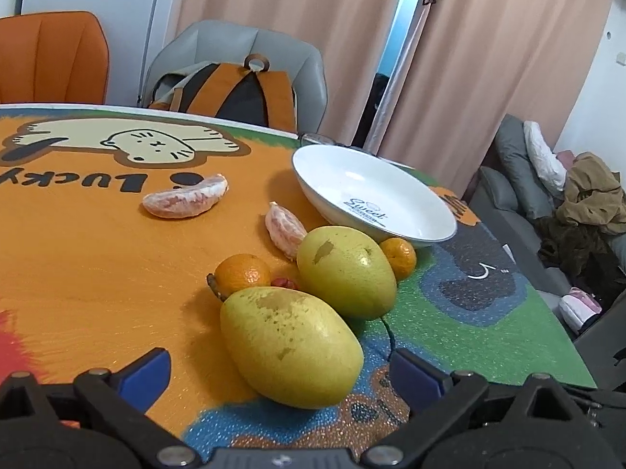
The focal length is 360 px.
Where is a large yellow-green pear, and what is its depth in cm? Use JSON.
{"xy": [290, 346], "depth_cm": 16.6}
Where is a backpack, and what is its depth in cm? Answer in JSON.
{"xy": [229, 92], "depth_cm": 74.6}
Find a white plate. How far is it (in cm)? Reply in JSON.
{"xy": [354, 189], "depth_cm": 43.8}
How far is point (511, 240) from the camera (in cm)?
160.9
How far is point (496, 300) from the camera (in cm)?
35.2
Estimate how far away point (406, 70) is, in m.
1.447
